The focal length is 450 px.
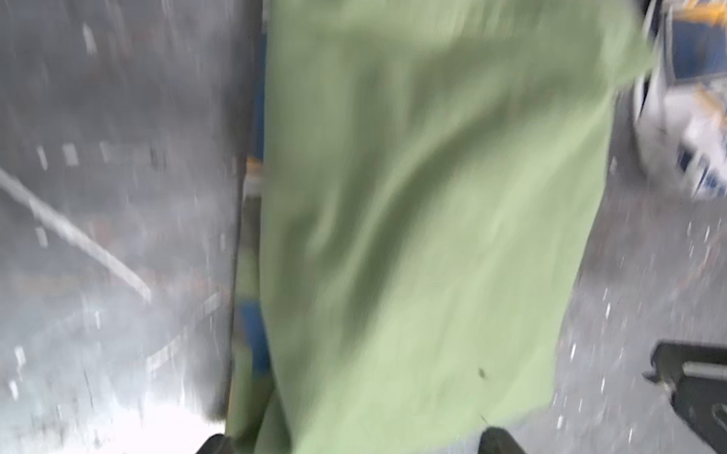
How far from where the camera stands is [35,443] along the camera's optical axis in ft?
0.47

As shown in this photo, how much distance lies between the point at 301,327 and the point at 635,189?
0.33 metres

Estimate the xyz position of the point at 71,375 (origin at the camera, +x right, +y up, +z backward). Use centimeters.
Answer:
(-9.6, -4.5, -14.7)

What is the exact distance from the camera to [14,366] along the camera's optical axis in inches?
5.43

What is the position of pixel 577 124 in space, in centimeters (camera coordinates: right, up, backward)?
(8.4, 3.8, -17.5)

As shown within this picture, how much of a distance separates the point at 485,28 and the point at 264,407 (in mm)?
162

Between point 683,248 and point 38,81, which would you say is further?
point 683,248

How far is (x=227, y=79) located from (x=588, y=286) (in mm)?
294

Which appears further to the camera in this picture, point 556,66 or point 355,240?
point 556,66

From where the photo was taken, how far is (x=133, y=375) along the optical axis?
0.16m

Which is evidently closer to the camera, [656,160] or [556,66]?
[556,66]

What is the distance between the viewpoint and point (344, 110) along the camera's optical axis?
0.515 feet

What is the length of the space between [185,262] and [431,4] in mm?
128

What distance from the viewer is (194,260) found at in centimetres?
16.5

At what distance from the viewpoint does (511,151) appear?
6.51 inches

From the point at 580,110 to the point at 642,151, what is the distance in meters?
0.21

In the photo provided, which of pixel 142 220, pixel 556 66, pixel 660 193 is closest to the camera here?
pixel 142 220

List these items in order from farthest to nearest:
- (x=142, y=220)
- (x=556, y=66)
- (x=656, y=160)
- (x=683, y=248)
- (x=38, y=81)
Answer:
(x=683, y=248) → (x=656, y=160) → (x=556, y=66) → (x=142, y=220) → (x=38, y=81)

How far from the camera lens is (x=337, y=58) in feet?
0.52

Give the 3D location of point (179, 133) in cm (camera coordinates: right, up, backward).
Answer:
(-6.5, 3.1, -15.5)

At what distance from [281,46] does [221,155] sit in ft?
0.14

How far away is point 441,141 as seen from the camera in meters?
0.16

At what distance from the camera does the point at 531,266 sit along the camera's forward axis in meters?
0.19
